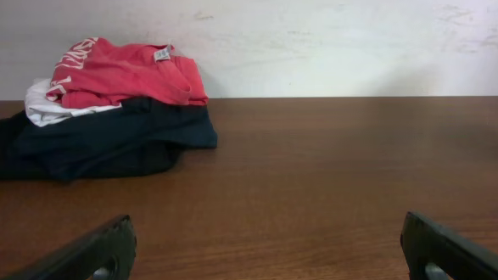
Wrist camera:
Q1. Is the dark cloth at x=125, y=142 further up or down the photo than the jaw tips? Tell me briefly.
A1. In the photo, the dark cloth at x=125, y=142 appears further up.

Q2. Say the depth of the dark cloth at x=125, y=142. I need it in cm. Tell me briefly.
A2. About 36.3 cm.

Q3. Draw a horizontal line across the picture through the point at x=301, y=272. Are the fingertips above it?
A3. Yes.

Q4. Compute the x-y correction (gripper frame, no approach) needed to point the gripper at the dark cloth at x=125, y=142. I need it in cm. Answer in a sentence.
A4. You'd move 19.2 cm to the left and 10.2 cm down.

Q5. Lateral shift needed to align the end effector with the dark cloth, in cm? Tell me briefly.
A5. Approximately 19.2 cm to the left.

